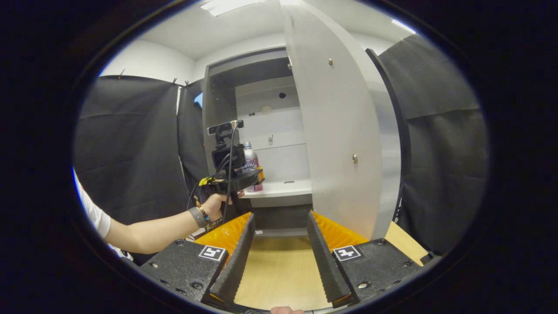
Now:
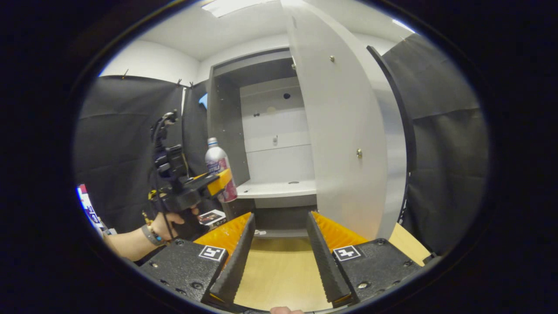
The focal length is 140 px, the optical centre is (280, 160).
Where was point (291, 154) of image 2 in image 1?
[287, 153]
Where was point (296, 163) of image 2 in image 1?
[291, 163]
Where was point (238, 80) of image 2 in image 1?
[233, 80]
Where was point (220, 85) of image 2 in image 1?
[216, 84]
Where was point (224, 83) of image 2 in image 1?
[219, 83]
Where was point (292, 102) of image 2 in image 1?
[287, 101]
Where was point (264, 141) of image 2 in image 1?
[260, 141]
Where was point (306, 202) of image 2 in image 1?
[302, 201]
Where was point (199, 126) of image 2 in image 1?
[195, 125]
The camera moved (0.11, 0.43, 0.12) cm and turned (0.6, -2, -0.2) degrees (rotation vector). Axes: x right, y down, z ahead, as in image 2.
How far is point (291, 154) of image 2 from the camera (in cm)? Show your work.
In image 1: (287, 153)
Lens distortion: small
With the camera's turn undone = (287, 153) rotated by (-0.6, 2, 0.2) degrees = (292, 154)
Shift in x = 292 − 291 = 1 px, too small to triangulate
Depth ≈ 71.2 cm
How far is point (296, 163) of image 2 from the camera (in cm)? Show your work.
In image 1: (291, 163)
Lens distortion: small
With the camera's turn undone = (291, 163) rotated by (-0.6, 2, 0.2) degrees = (296, 165)
Shift in y = 165 − 163 = 2 px, too small to triangulate
Depth ≈ 71.3 cm
